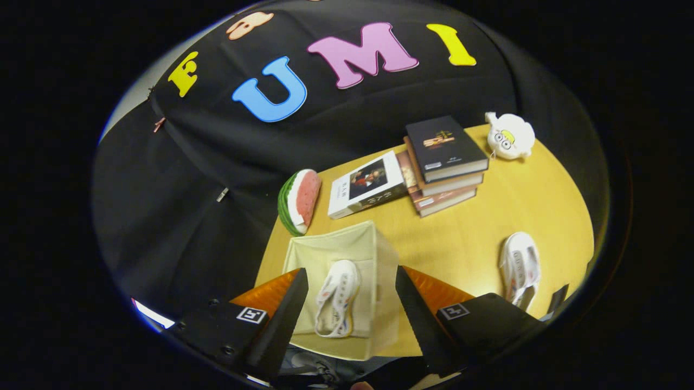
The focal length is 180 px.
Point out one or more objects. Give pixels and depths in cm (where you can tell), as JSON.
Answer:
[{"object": "white cartoon plush", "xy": [508, 136]}, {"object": "open cream fabric storage box", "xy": [374, 254]}, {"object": "white book", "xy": [368, 185], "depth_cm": 52.3}, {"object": "watermelon-slice toy", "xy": [300, 201], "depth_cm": 64.9}, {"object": "yellow table", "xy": [466, 238], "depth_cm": 33.6}]

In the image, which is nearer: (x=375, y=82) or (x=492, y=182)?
(x=492, y=182)

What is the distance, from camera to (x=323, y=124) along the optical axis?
70.3 cm

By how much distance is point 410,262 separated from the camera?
37.4 cm

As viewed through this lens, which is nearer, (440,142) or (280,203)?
(440,142)

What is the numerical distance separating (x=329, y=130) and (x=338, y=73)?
0.30 metres

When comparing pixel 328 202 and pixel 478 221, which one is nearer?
pixel 478 221

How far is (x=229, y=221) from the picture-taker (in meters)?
0.92

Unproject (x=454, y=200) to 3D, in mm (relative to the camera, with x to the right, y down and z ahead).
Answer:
(255, -4, 393)

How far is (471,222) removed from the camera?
0.35 metres

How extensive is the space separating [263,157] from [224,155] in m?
0.28

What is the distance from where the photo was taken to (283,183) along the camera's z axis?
3.231 feet

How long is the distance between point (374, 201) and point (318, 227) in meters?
0.25

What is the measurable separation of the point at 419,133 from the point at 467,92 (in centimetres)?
42.5

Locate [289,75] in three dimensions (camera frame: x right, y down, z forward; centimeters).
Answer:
(-25.1, -58.3, 50.3)

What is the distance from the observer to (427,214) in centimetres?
42.4

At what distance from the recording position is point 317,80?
1.744 ft

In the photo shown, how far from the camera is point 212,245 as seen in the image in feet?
2.61
